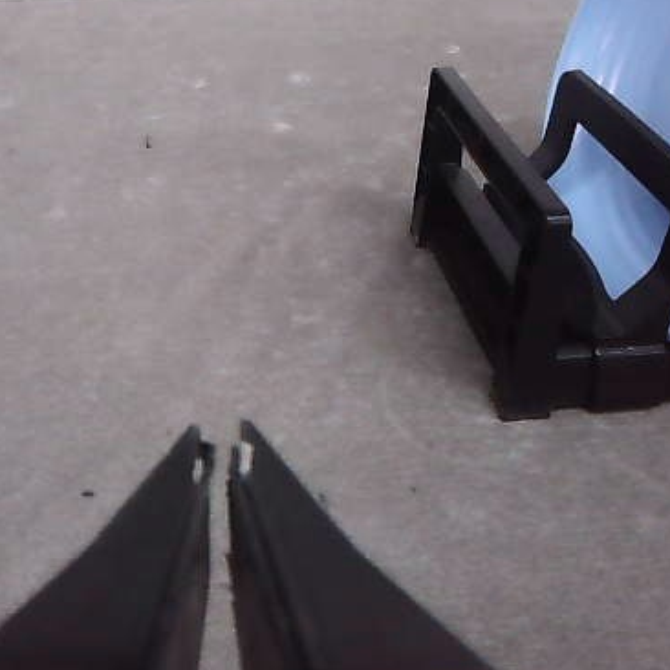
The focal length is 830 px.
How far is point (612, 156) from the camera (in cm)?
32.6
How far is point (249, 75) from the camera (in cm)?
54.2
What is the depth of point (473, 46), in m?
0.571
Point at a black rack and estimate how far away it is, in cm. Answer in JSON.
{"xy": [564, 346], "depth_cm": 27.8}
